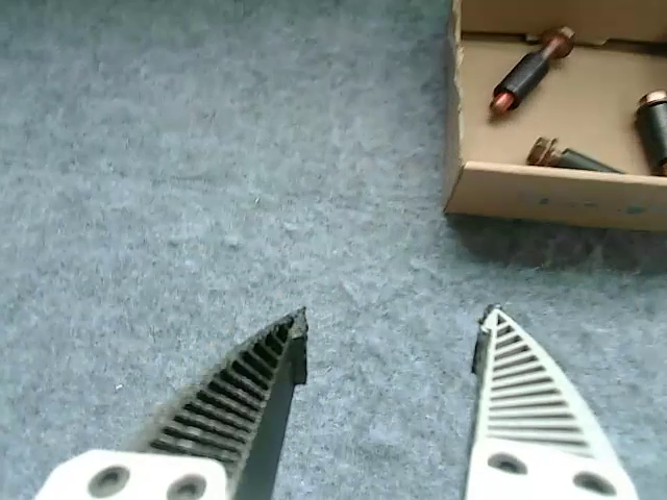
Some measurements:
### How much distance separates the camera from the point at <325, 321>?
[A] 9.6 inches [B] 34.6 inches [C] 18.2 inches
A

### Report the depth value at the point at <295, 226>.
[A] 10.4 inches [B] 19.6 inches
A

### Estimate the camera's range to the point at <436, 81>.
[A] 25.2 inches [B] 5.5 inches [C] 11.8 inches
C

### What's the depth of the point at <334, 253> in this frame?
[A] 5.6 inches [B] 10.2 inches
B

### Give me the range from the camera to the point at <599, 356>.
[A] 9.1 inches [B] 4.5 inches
A

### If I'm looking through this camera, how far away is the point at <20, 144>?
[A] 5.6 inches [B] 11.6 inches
B

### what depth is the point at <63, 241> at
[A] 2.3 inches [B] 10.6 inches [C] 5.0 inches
B

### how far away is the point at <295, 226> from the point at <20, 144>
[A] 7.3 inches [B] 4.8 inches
A

